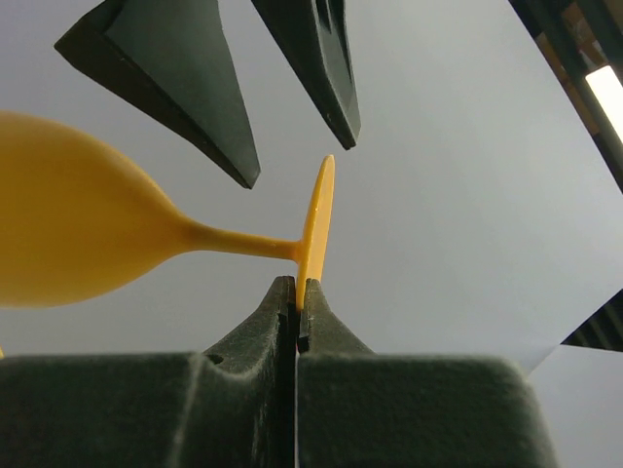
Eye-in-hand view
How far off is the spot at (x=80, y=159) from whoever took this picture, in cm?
About 13.6 cm
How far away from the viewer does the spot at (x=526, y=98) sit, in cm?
About 69.7 cm
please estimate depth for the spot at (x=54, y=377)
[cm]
About 3.2 cm
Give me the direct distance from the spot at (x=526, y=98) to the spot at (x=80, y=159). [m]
About 0.769 m
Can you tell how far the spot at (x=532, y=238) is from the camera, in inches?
About 27.1 in
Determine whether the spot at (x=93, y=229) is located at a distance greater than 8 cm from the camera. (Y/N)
Y
